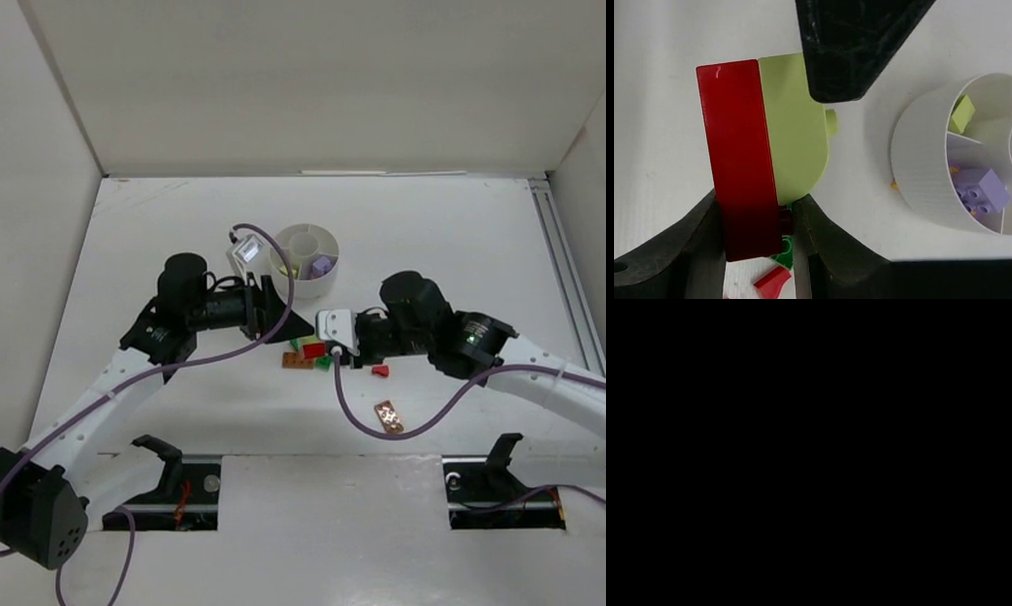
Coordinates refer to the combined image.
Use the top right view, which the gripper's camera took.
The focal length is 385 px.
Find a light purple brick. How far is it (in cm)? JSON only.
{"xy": [981, 191], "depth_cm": 30.1}
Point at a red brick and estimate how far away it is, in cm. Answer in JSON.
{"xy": [738, 153], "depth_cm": 12.1}
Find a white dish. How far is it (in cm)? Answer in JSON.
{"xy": [927, 162], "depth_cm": 33.2}
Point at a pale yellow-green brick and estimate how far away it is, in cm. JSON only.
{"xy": [797, 128], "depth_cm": 12.2}
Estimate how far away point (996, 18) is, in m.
0.484
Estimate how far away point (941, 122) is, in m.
0.328
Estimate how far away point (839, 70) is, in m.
0.089
